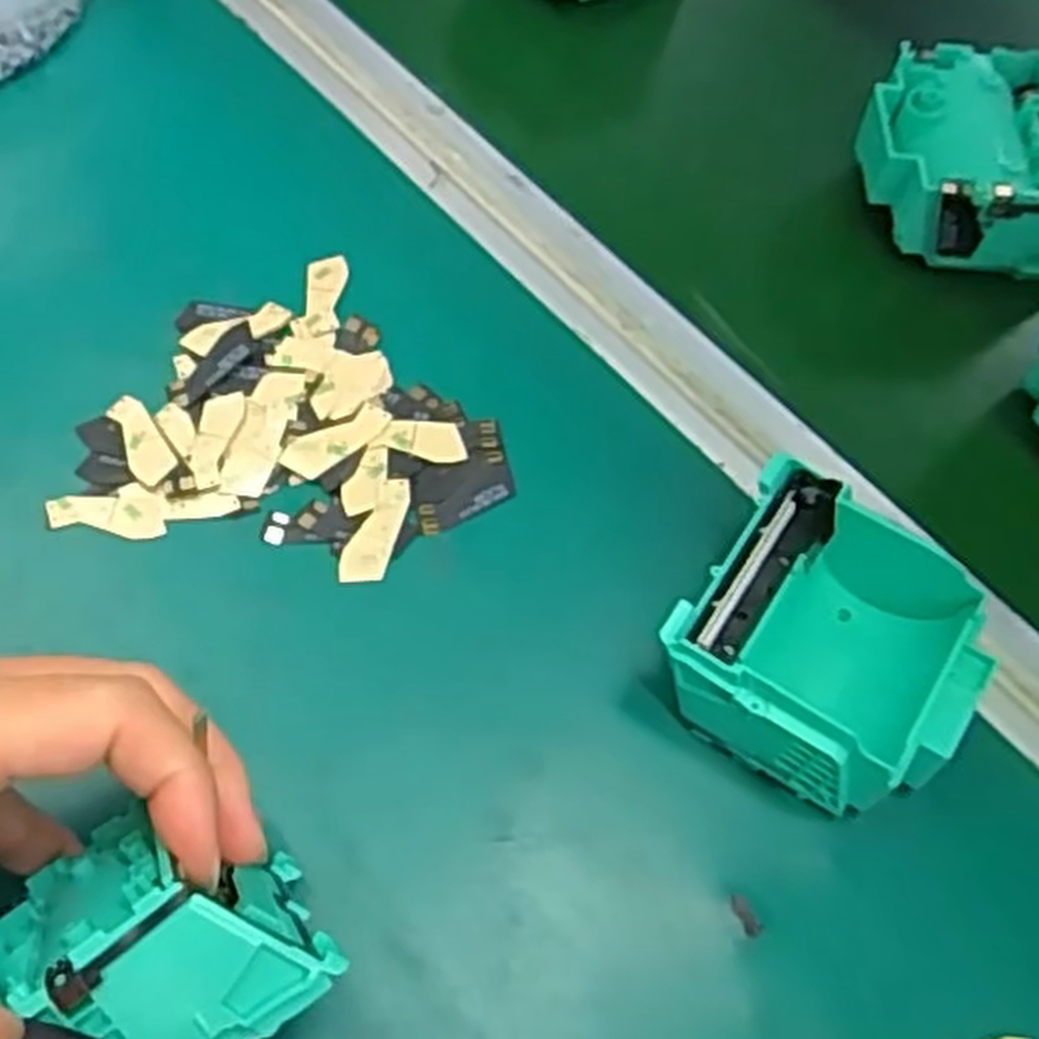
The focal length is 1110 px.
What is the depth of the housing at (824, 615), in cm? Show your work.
Endpoints: (712, 571), (964, 738)
Real size ~ 8.5 cm
Size in the image = sqrt((964 - 712)**2 + (738 - 571)**2) = 302 px
Depth = focal length * real size / size in the image = 1110 * 8.5 / 302 = 31.2 cm
